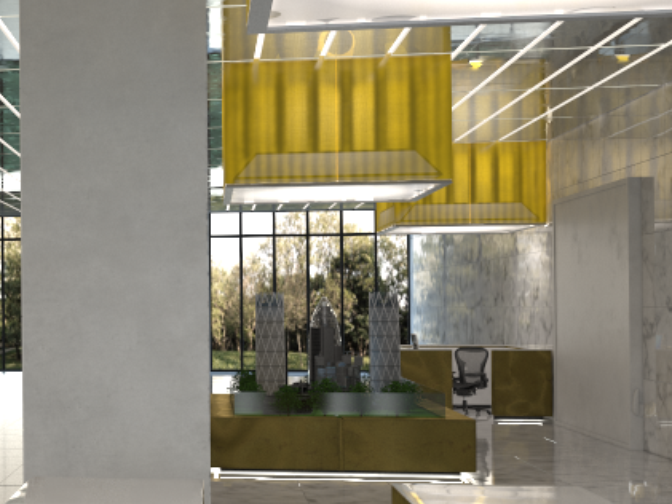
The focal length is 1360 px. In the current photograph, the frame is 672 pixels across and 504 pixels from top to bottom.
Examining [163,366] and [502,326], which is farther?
[502,326]

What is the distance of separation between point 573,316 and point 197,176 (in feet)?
58.1

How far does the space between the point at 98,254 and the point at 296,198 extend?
10.8 metres

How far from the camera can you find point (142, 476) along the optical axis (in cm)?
1170

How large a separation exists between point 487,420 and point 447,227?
4.30m

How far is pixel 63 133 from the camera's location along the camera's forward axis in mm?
11760

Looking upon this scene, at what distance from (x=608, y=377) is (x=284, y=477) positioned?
8.36 metres

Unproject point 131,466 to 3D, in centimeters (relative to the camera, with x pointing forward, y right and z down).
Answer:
(1170, -172, 185)

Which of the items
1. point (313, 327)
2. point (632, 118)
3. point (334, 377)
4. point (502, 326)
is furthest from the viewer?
point (502, 326)

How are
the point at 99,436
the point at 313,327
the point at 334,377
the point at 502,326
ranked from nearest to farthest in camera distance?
the point at 99,436, the point at 334,377, the point at 313,327, the point at 502,326

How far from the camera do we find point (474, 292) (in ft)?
130

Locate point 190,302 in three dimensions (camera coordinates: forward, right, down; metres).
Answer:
(11.80, -1.22, 0.43)

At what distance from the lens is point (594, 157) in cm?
2785

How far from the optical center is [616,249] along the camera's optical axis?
25750 mm

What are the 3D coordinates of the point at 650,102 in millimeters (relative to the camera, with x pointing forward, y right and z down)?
(24597, 4865, -2396)

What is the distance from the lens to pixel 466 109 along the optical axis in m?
25.8

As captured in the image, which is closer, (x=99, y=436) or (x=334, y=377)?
(x=99, y=436)

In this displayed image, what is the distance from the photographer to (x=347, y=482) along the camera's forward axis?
19.5 m

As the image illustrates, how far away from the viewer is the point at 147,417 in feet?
38.5

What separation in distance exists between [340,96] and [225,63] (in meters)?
1.66

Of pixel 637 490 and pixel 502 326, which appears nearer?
pixel 637 490

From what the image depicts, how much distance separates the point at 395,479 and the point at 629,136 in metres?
8.66

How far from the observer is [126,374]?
462 inches
